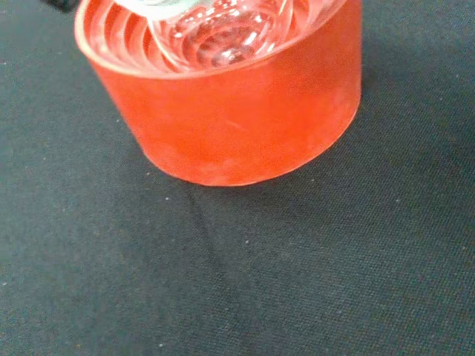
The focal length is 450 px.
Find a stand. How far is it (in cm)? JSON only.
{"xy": [237, 126], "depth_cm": 13.4}
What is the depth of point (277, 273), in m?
0.14
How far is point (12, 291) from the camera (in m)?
0.15
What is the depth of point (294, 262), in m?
0.14
